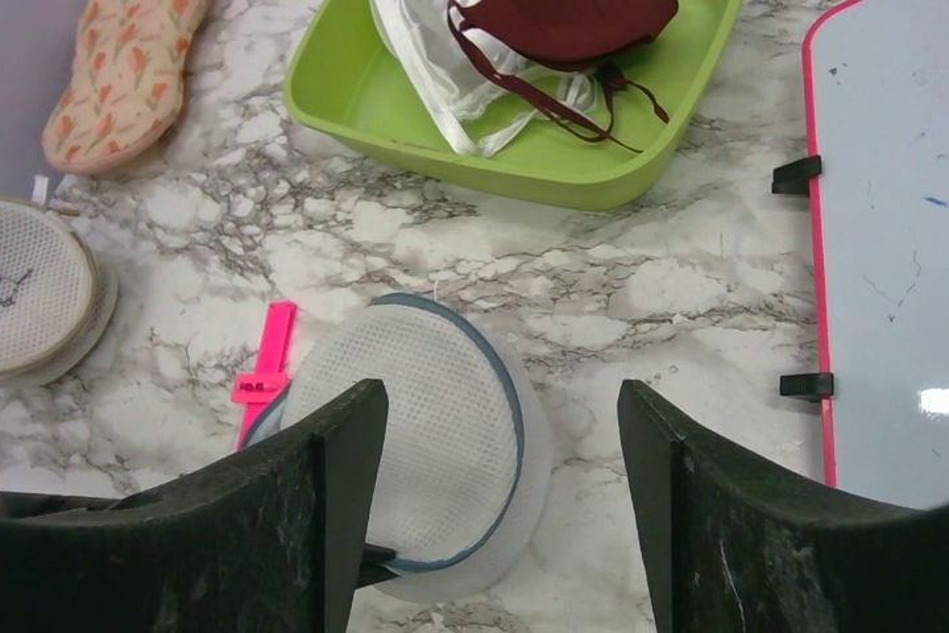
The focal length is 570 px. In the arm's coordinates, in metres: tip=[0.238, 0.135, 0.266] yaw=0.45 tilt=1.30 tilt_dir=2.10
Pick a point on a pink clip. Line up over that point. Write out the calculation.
Pink clip: at (258, 385)
Going straight down, the gripper lands at: (623, 496)
Gap right in the picture ≈ -0.295 m
Gap up in the picture ≈ 0.100 m
Picture right, in the arm's axes = (cos(yaw), sin(yaw)) = (cos(0.45), sin(0.45)) = (0.900, 0.435)
Picture up, in the arm's axes = (-sin(yaw), cos(yaw)) = (-0.435, 0.900)
Move = gap right * picture right + gap up * picture up = -0.295 * (0.900, 0.435) + 0.100 * (-0.435, 0.900) = (-0.309, -0.038) m
Target = tip + move = (0.238, 0.135) + (-0.309, -0.038) = (-0.071, 0.097) m
Length of the move = sqrt((-0.309)^2 + (-0.038)^2) = 0.311 m
Lined up before the move (within 0.02 m)? 0.311 >= 0.02, so no
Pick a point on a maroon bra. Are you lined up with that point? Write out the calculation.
Maroon bra: at (568, 33)
Going straight down, the gripper lands at: (623, 496)
Gap right in the picture ≈ -0.006 m
Gap up in the picture ≈ 0.343 m
Picture right, in the arm's axes = (cos(yaw), sin(yaw)) = (cos(0.45), sin(0.45)) = (0.900, 0.435)
Picture up, in the arm's axes = (-sin(yaw), cos(yaw)) = (-0.435, 0.900)
Move = gap right * picture right + gap up * picture up = -0.006 * (0.900, 0.435) + 0.343 * (-0.435, 0.900) = (-0.155, 0.306) m
Target = tip + move = (0.238, 0.135) + (-0.155, 0.306) = (0.083, 0.441) m
Length of the move = sqrt((-0.155)^2 + 0.306^2) = 0.343 m
Lined up (within 0.02 m)? 0.343 >= 0.02, so no
